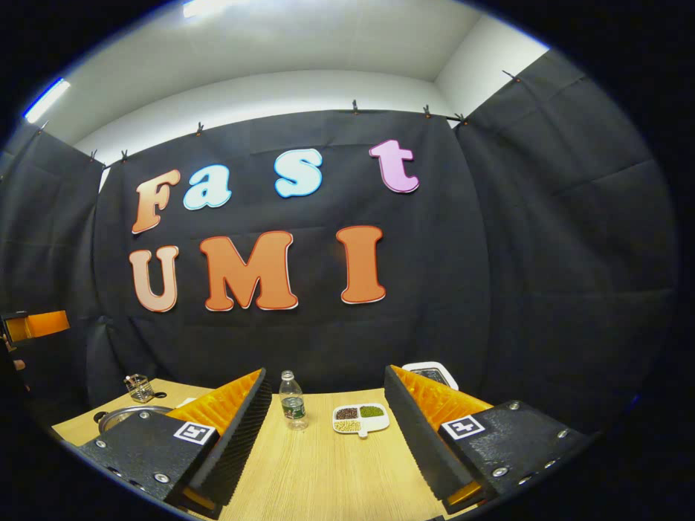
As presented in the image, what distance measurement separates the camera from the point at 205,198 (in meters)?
0.790

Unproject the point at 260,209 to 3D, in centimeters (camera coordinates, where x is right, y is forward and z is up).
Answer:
(-31.5, 81.4, 21.6)

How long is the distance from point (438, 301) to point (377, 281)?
25.1 centimetres

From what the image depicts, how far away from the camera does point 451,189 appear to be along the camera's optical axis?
906mm

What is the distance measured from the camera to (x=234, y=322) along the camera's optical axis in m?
0.752

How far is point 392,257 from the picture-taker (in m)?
0.840

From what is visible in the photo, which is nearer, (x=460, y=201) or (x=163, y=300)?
(x=163, y=300)

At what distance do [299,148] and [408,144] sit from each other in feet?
1.582

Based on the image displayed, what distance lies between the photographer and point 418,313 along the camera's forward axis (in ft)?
2.698

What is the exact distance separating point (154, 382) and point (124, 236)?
72.5cm

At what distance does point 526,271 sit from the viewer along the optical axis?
71.1 centimetres

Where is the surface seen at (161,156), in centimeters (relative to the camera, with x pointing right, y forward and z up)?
(-84.6, 75.5, 57.1)

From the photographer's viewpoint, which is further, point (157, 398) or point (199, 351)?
point (199, 351)

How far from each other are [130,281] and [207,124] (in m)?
0.932

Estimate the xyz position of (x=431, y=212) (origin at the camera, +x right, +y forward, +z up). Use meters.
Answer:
(0.333, 0.881, 0.211)

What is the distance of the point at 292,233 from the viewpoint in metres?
0.815

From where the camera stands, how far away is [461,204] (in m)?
0.899

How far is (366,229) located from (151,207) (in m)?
0.893

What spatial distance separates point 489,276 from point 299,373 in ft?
2.815

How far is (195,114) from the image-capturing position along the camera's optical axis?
0.857 meters
